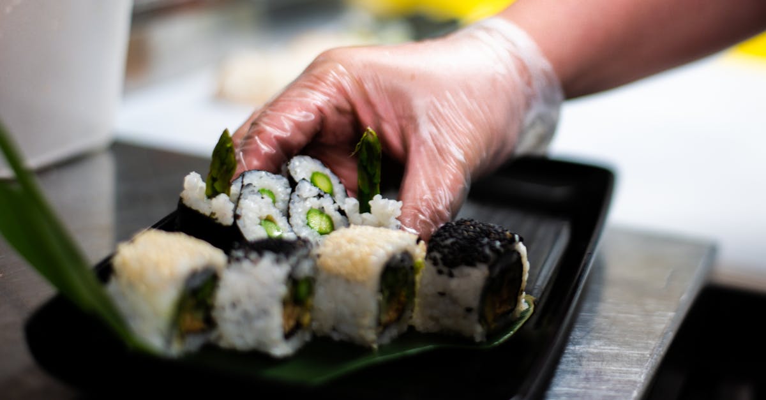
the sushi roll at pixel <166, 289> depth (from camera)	41.4 centimeters
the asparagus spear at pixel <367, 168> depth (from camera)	49.9 centimeters
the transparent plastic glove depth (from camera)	54.0 centimeters
